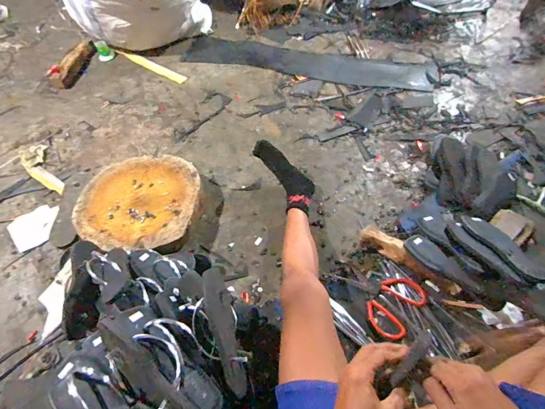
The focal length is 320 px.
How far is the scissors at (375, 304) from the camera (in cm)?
78.1
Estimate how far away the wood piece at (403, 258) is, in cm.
82.5
